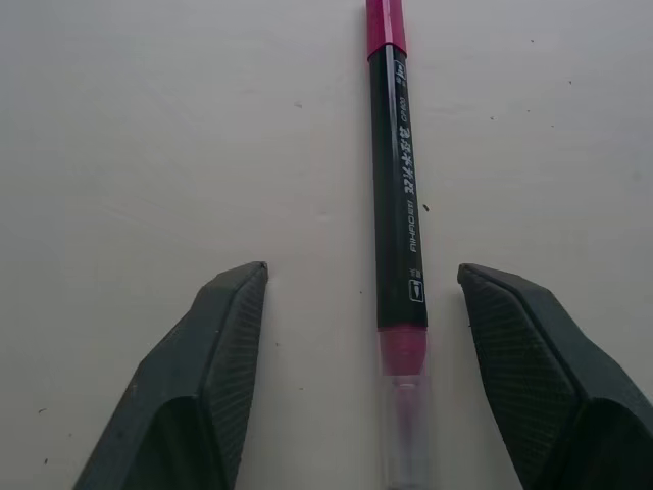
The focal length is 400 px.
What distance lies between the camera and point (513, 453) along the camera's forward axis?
2.88 inches

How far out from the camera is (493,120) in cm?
12.5

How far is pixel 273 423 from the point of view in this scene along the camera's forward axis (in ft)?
0.306

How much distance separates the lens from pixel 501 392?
0.258 ft

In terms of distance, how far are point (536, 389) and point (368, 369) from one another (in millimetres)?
43

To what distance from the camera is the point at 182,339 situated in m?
0.066

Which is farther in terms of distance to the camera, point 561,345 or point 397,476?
point 397,476

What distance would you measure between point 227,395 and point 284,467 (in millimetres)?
35

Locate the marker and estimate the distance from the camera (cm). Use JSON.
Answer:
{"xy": [397, 205], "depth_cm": 10.5}

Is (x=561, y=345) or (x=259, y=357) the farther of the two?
(x=259, y=357)

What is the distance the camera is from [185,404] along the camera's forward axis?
5.7 centimetres

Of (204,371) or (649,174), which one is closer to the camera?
(204,371)

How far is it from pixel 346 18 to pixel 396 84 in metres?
0.040

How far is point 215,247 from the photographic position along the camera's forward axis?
0.357ft

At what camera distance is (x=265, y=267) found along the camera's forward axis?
103 mm

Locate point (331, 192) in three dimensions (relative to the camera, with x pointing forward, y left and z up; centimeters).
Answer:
(11.7, -0.1, 1.6)

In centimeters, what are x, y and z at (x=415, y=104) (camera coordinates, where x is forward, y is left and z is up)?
(12.6, -2.8, 4.5)

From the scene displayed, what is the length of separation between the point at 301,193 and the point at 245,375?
0.056 metres
